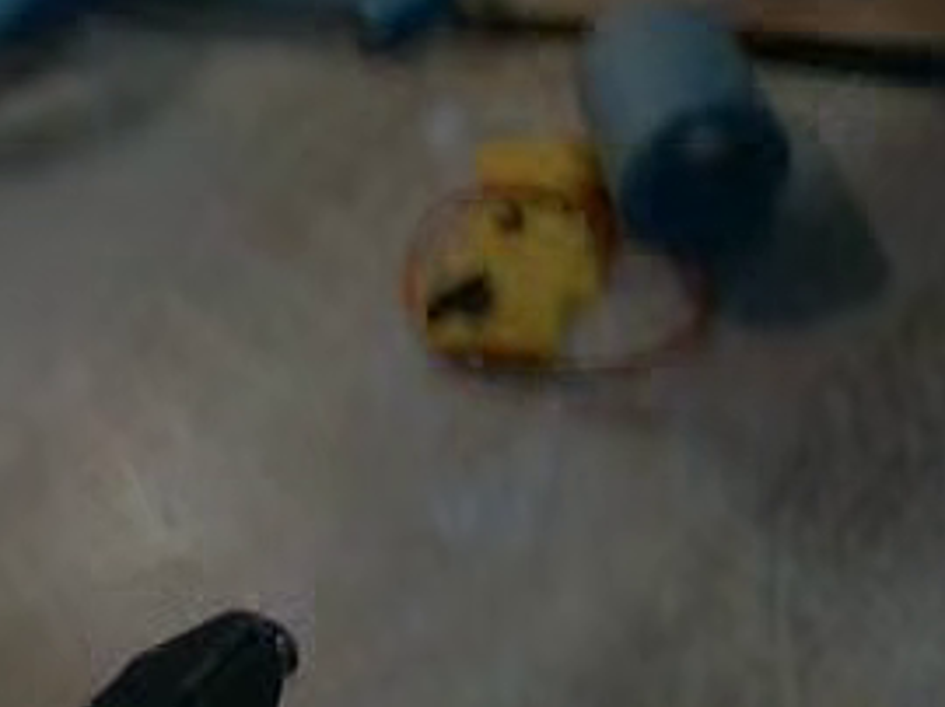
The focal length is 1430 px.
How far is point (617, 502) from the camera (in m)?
0.21
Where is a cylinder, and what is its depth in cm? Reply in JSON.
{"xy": [680, 166], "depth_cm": 22.3}
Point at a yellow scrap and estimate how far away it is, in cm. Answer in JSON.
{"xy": [523, 250], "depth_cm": 24.1}
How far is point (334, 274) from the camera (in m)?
0.25
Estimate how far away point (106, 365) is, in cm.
25.4
